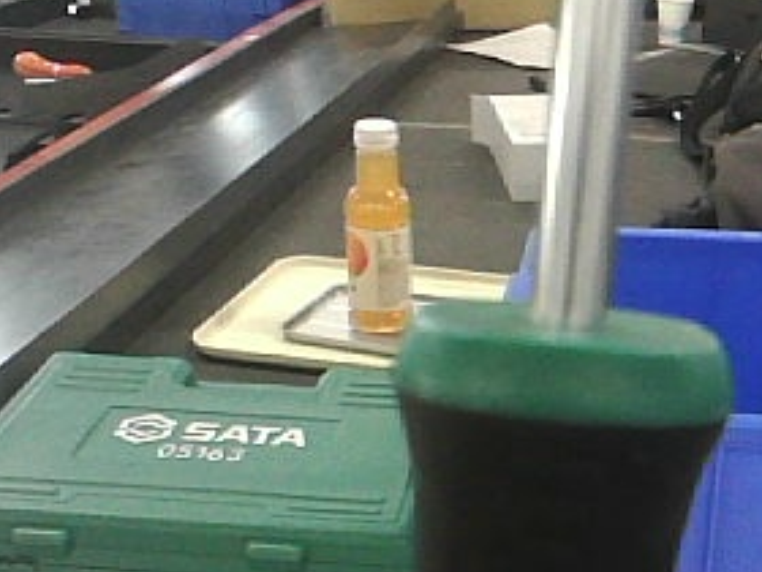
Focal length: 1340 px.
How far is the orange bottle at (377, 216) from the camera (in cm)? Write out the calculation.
Physical span ≈ 20.1 cm
Edge pixels: (373, 118), (383, 335)
Span in pixels = √((383 − 373)² + (335 − 118)²) = 217 px
Depth = focal length × physical span ÷ span in pixels = 1340 × 20.1 ÷ 217 = 124.1 cm
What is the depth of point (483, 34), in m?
2.626
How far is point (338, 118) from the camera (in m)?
1.853
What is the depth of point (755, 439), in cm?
76.9
